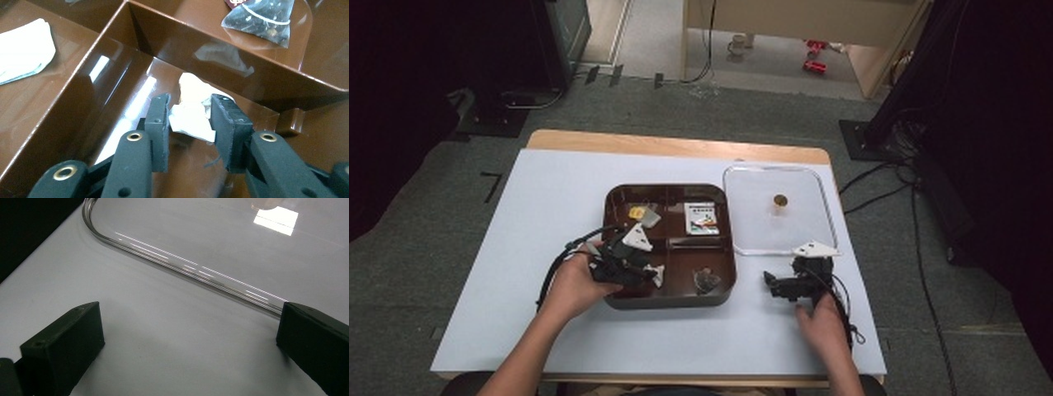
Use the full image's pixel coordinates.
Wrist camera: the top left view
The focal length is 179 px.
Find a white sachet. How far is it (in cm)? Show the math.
Position in the image: (25, 49)
Edge pixels: (16, 29), (31, 75)
Span in the image = √((31 - 16)² + (75 - 29)²) = 48 px
Actual span ≈ 3.7 cm
Distance = focal length · actual span / span in the image = 179 · 3.7 / 48 = 13.8 cm
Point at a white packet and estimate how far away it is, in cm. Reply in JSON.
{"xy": [191, 119], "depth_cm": 8.5}
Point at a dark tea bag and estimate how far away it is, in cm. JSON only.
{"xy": [263, 21], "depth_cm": 13.2}
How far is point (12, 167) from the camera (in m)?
0.07
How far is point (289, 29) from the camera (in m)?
0.14
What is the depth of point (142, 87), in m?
0.13
